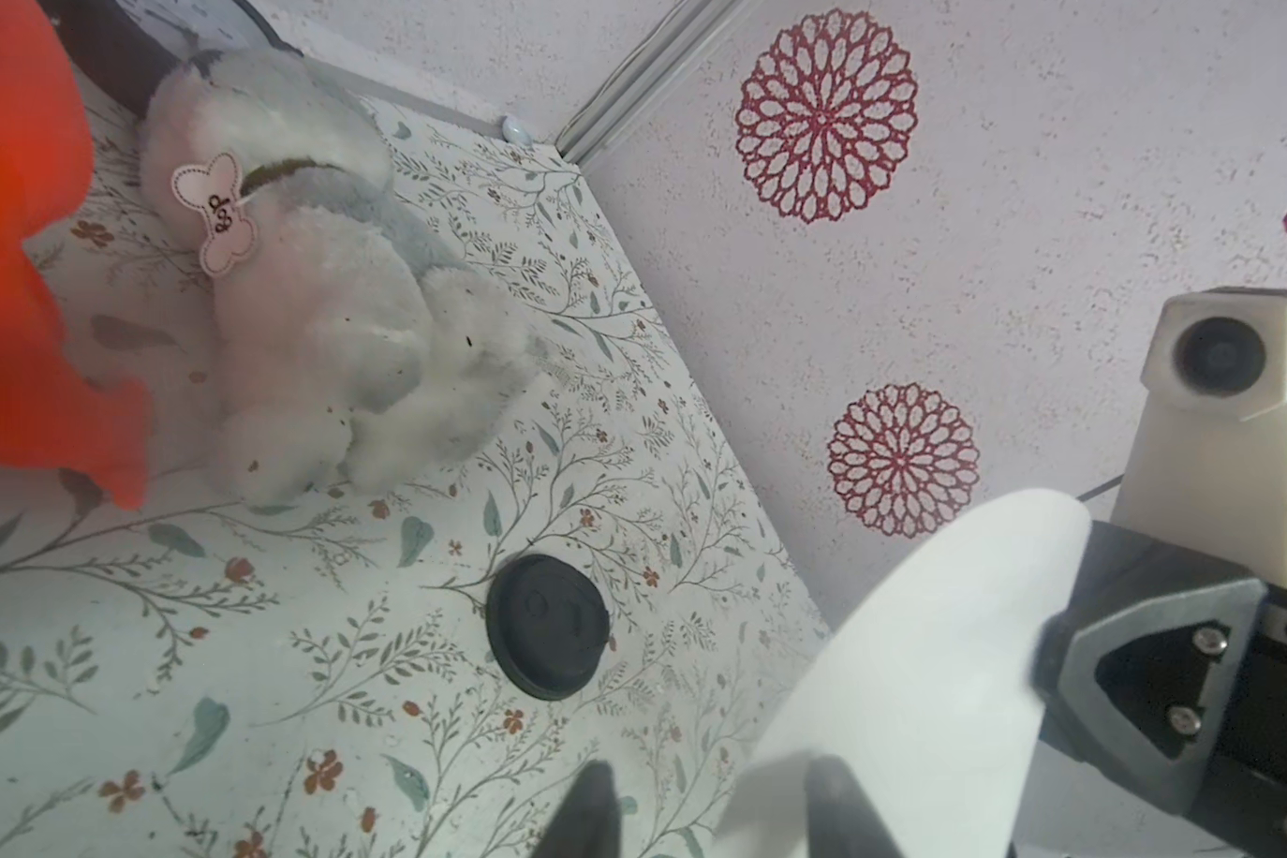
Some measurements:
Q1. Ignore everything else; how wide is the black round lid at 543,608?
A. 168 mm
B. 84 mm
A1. B

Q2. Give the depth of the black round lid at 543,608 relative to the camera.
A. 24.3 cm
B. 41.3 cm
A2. B

